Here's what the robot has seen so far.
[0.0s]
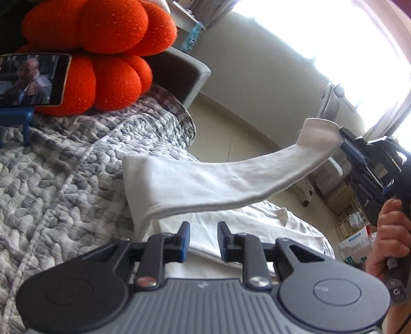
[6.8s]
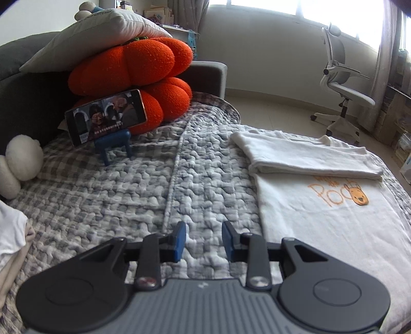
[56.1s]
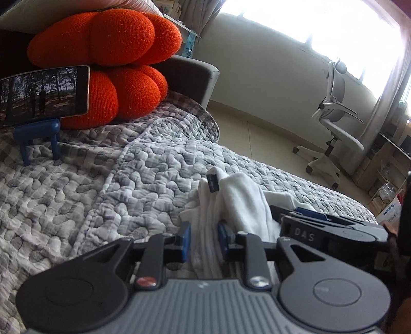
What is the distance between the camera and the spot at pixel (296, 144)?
about 1.97 m

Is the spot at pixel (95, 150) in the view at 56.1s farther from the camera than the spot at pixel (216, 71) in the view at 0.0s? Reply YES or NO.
NO

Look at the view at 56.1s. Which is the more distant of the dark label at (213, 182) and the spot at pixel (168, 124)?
the spot at pixel (168, 124)

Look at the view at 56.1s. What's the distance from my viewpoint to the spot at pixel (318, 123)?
about 1.38 m

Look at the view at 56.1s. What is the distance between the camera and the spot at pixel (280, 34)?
about 1.44 m

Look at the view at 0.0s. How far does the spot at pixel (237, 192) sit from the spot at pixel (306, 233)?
about 0.30 m

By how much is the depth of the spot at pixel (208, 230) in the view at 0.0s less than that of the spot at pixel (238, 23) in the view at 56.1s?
1.22 m

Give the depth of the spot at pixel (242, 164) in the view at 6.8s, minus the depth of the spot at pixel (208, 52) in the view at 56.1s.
-1.34 m

